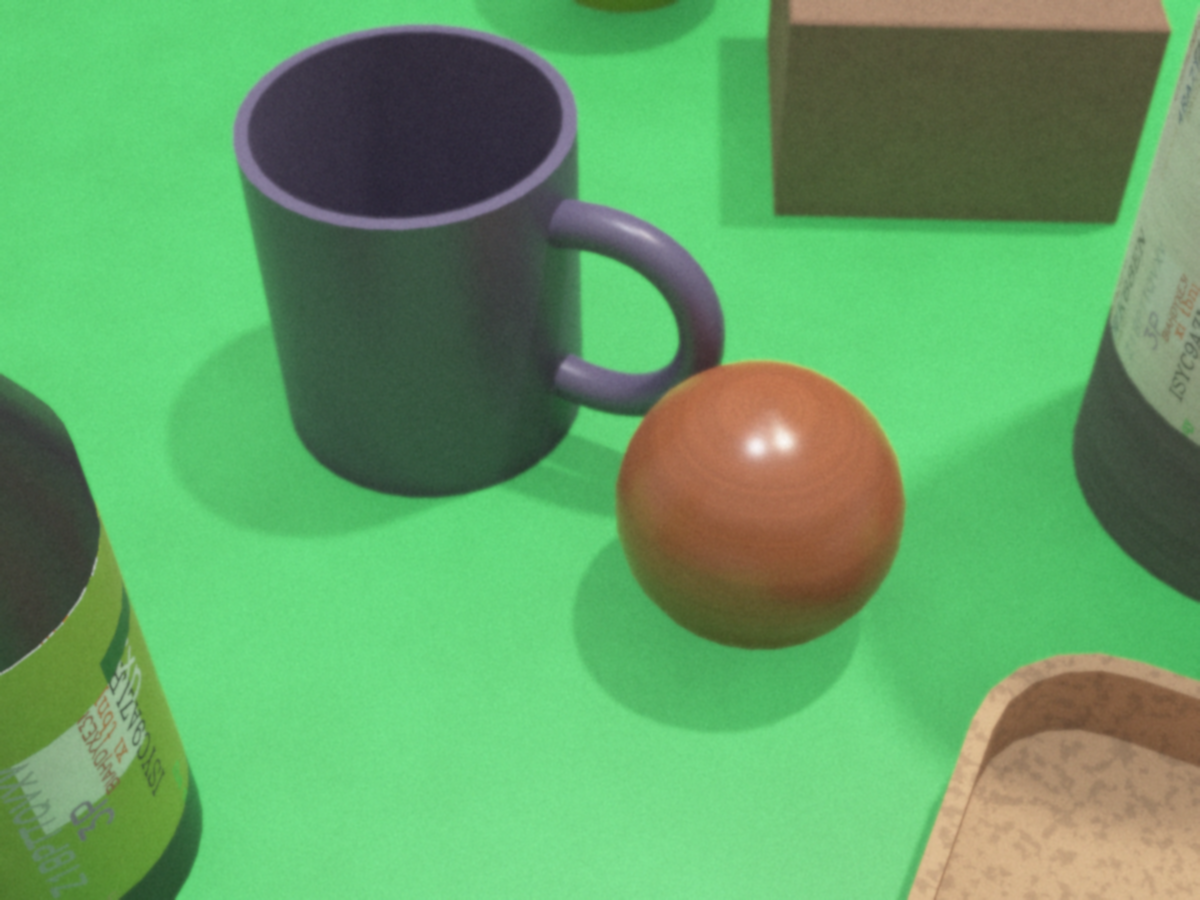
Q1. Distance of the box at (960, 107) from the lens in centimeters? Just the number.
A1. 40

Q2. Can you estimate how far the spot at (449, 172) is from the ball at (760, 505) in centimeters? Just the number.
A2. 13

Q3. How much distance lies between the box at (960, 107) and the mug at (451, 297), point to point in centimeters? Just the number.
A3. 15

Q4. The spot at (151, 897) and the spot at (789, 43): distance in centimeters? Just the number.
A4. 24

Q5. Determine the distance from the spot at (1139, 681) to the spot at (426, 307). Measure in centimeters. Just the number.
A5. 15

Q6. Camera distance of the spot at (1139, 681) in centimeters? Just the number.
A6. 30

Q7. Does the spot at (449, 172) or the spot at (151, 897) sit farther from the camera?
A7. spot at (449, 172)

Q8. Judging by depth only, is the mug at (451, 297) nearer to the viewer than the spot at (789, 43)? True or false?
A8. true

